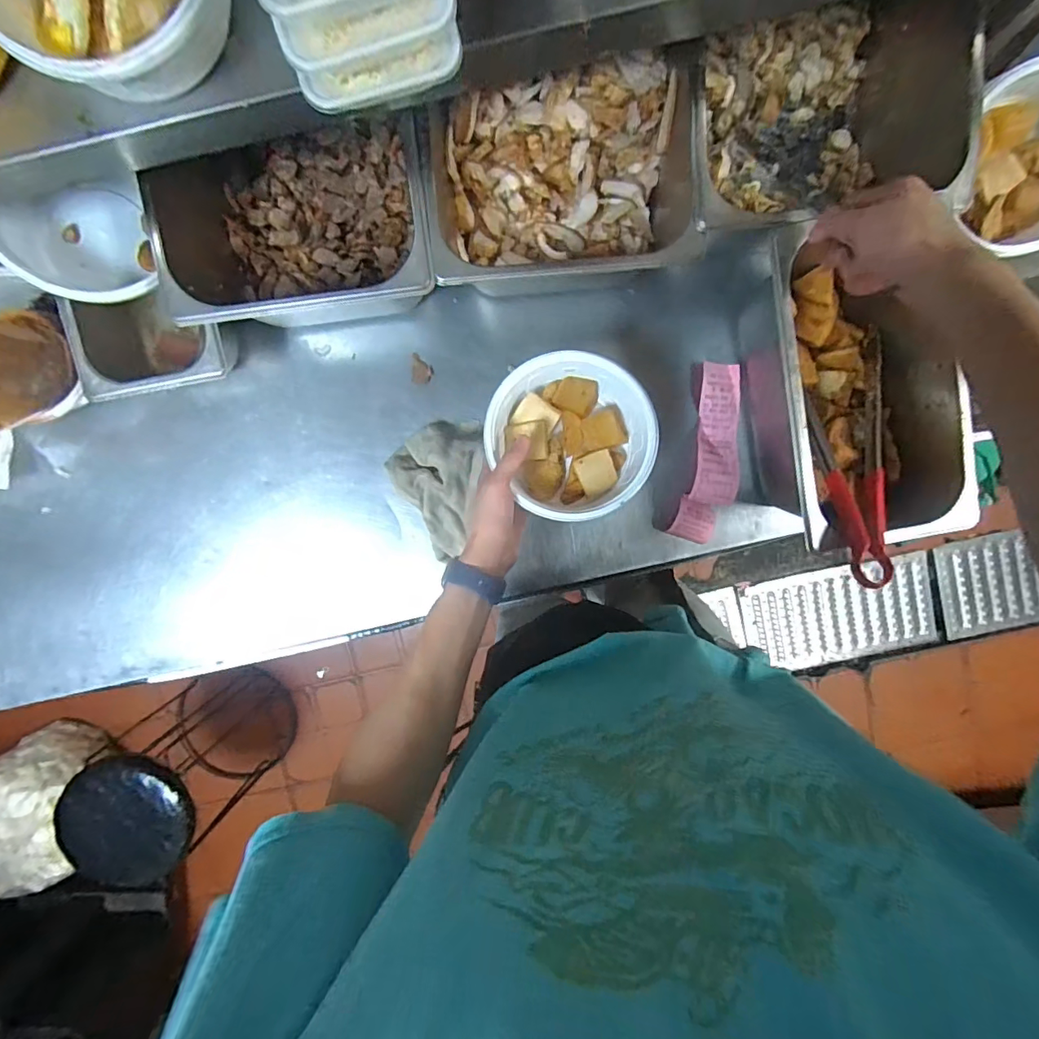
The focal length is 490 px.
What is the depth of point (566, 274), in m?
0.460
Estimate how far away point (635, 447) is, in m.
0.480
